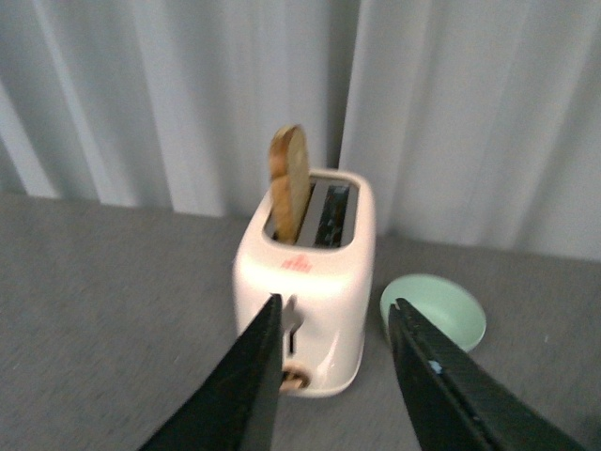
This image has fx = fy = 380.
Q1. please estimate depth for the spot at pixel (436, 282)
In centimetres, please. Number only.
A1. 48.9

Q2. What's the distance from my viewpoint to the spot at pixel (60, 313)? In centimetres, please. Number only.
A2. 48.9

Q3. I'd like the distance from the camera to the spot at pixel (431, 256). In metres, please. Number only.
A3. 0.609

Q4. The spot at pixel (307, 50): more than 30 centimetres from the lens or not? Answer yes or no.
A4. Yes

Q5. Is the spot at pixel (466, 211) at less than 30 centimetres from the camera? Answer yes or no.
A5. No

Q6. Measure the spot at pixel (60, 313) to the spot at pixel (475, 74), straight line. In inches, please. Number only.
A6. 24.5

